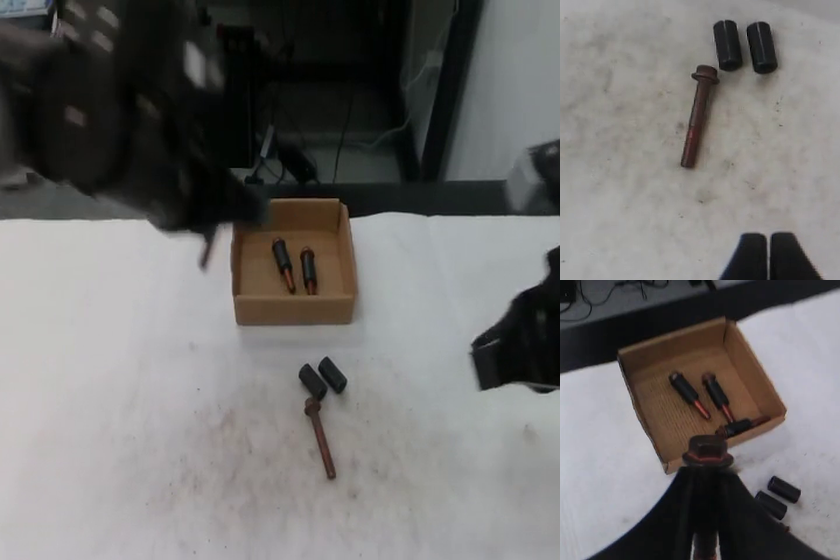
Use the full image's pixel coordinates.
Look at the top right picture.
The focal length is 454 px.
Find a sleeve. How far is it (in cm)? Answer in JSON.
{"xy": [728, 46], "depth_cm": 32.7}
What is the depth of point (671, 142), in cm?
32.9
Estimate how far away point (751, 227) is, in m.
0.304
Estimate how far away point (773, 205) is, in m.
0.306
